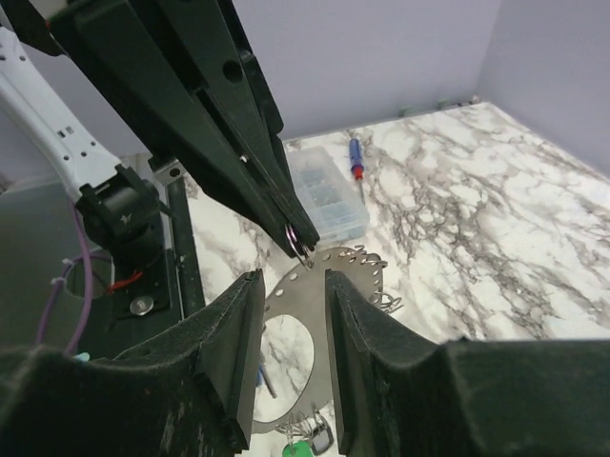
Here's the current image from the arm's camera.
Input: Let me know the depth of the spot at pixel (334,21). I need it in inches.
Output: 27.1
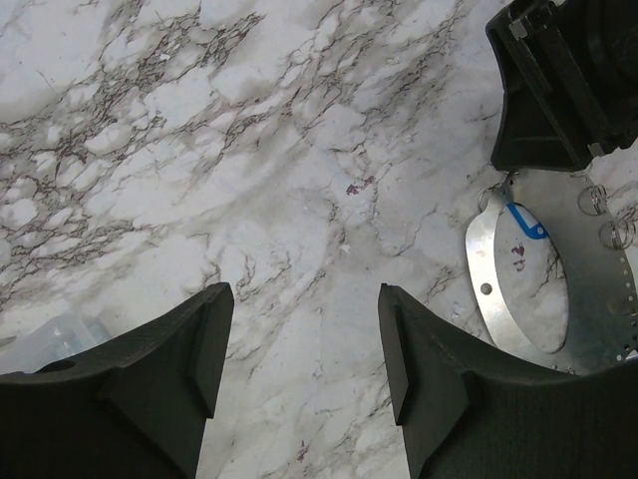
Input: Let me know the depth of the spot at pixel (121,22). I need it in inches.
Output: 13.1
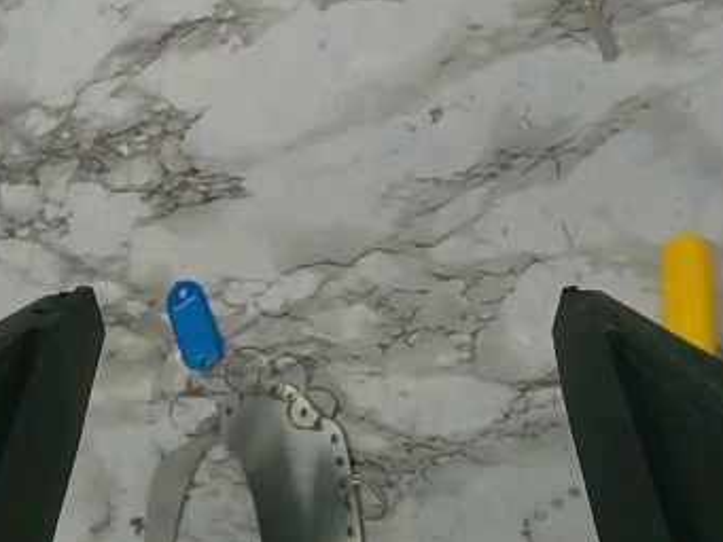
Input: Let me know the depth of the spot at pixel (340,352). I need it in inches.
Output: 14.8
